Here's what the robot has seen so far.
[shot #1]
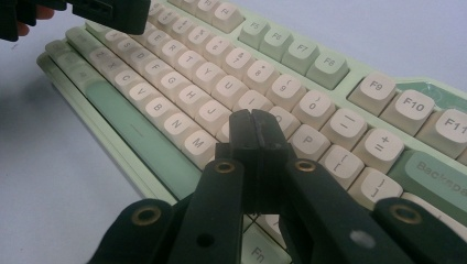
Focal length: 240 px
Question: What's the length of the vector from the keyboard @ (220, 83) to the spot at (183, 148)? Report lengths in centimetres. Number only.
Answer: 4.6

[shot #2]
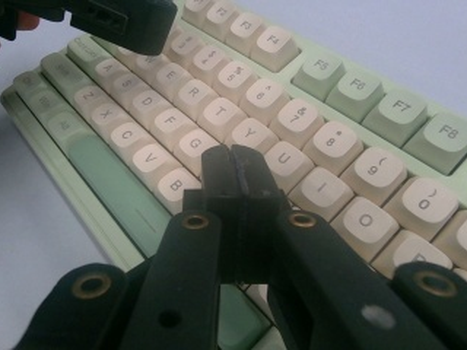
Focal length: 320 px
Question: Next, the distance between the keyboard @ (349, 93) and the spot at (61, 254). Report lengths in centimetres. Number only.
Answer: 14.9

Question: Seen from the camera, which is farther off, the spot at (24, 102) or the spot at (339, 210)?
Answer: spot at (24, 102)

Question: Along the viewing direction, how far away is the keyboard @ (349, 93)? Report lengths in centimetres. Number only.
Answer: 13.6

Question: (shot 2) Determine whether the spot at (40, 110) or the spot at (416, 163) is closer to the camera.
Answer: spot at (416, 163)

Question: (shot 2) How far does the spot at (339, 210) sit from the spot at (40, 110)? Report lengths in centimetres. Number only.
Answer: 15.3

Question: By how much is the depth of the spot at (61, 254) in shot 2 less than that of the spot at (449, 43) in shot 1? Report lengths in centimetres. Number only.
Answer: 3.6

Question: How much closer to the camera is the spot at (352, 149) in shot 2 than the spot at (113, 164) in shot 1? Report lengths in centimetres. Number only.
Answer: 3.6

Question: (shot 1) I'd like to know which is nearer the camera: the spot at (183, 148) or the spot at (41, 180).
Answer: spot at (183, 148)

